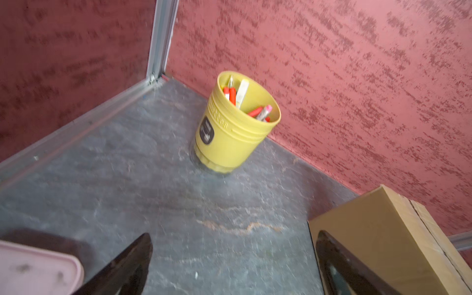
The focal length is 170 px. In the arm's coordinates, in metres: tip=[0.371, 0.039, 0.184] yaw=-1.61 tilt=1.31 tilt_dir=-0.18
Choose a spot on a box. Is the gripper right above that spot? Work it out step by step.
Box: at (386, 228)
Spot straight below the gripper: (168, 292)
Offset right in the image: about 0.270 m
Offset up in the image: about 0.064 m
Image right, in the arm's axes = (cos(yaw), sin(yaw)) = (cos(-1.61), sin(-1.61)) = (-0.039, -0.999)
Image up, in the arm's axes = (-sin(yaw), cos(yaw)) = (0.999, -0.039)
Move = offset right * image right + offset up * image up = 0.270 * (-0.039, -0.999) + 0.064 * (0.999, -0.039) = (0.053, -0.272) m
New position = tip + move = (0.371, 0.039) + (0.053, -0.272) = (0.424, -0.233) m
Length of the move = sqrt(0.053^2 + (-0.272)^2) = 0.277 m
Lined up (within 0.02 m)? 0.277 >= 0.02, so no
